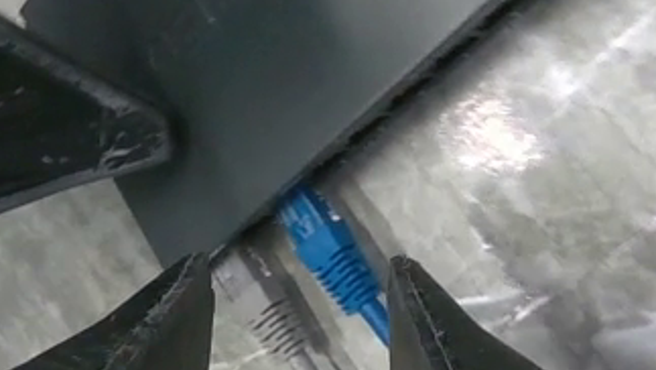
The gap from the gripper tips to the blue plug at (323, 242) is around 5 centimeters.
